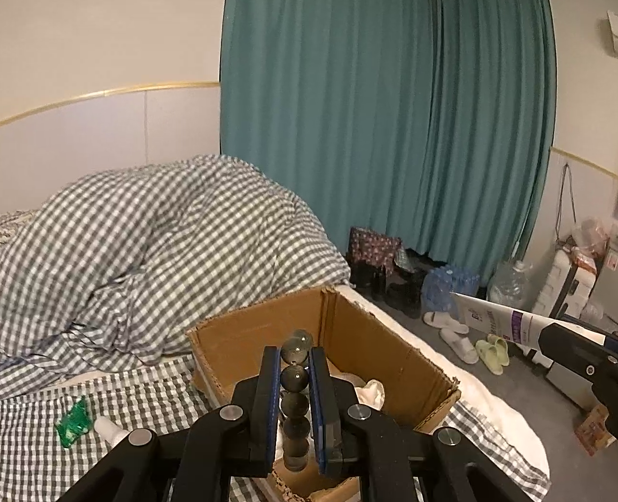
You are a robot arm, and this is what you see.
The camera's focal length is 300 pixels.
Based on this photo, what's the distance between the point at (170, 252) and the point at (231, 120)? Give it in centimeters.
roughly 100.3 cm
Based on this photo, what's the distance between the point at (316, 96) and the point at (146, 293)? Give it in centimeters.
roughly 138.9 cm
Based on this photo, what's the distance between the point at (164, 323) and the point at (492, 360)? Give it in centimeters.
roughly 152.7 cm
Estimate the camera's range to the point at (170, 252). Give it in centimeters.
Somewhere near 47.5 cm.
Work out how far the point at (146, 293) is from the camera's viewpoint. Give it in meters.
The camera is 0.431 m from the point at (146, 293).
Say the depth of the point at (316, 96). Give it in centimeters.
About 144.5 cm.
